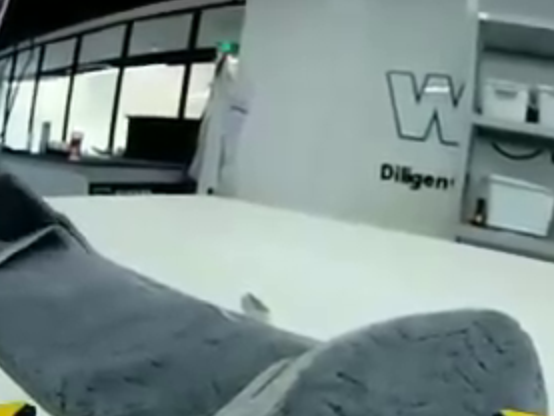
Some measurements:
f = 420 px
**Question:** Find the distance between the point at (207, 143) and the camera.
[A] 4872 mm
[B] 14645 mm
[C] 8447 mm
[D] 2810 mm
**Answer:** D

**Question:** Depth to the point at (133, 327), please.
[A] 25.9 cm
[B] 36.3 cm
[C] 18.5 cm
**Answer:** A

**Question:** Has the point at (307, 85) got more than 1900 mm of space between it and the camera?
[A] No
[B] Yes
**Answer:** B

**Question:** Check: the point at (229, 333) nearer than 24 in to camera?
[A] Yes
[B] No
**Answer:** A

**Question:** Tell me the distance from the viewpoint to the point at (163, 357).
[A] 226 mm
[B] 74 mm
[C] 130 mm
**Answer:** A

